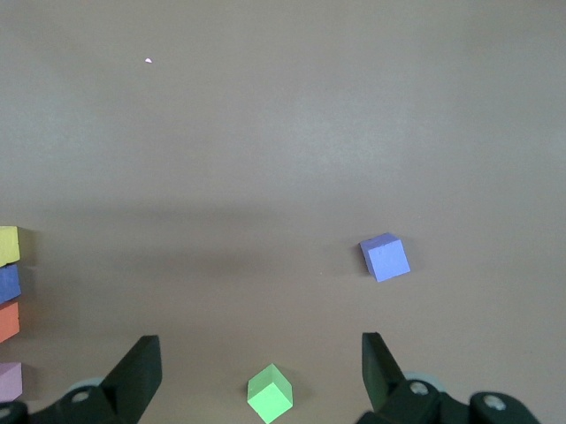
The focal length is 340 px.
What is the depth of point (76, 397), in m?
0.101
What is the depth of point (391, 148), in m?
0.605
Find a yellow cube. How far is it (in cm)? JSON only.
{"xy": [9, 233], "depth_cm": 59.8}
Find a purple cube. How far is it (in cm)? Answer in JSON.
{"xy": [11, 291], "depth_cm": 61.2}
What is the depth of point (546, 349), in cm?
66.0
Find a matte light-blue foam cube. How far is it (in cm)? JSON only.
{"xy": [384, 252], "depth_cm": 57.1}
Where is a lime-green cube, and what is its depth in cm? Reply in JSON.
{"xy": [270, 390], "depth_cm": 60.4}
